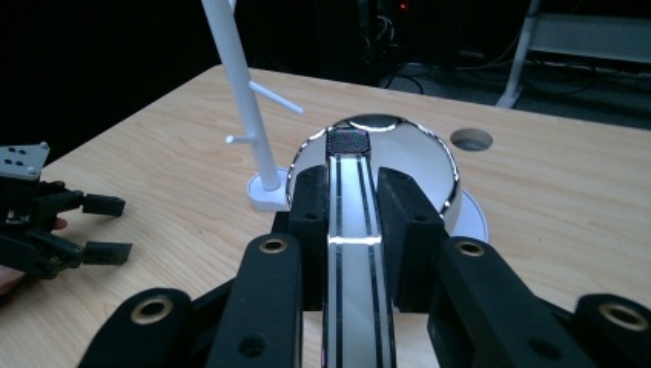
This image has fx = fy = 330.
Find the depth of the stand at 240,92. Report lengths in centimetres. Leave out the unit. 29.7
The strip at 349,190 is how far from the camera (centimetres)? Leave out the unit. 9.8
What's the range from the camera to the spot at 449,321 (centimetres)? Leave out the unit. 7.2
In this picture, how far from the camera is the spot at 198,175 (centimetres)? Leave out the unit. 43.9
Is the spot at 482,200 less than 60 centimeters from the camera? Yes.
